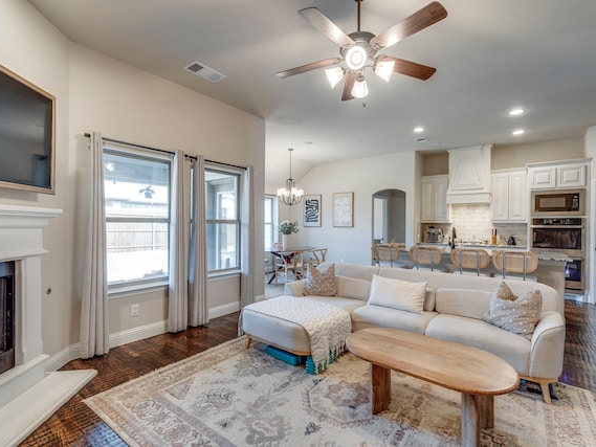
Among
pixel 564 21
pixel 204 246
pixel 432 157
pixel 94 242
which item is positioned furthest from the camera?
pixel 432 157

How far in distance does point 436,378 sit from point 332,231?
6386mm

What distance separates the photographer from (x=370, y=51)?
2140mm

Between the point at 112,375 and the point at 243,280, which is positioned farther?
the point at 243,280

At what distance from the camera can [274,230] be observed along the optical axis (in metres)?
8.72

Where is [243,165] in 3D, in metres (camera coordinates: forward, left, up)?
(4.59, 0.82, 0.88)

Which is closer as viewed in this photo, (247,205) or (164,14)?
(164,14)

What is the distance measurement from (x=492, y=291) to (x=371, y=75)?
8.83 ft

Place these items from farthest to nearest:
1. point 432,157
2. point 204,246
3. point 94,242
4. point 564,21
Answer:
point 432,157 → point 204,246 → point 94,242 → point 564,21

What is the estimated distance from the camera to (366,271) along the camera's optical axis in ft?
12.9

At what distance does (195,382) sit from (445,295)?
8.52 feet

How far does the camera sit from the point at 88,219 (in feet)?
9.95

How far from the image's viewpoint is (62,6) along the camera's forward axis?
8.10 ft

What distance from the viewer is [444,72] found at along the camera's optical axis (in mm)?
3227

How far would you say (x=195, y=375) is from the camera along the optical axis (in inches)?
106

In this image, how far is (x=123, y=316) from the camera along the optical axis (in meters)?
3.42

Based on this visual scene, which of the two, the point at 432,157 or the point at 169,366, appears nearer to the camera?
the point at 169,366

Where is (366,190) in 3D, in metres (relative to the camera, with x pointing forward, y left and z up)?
(7.44, -1.74, 0.85)

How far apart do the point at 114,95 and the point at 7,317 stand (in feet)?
7.47

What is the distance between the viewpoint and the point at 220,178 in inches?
177

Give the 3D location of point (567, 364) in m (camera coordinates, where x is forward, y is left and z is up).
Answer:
(2.76, -2.62, -1.38)

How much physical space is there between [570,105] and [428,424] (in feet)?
15.4

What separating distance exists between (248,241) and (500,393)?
358 centimetres
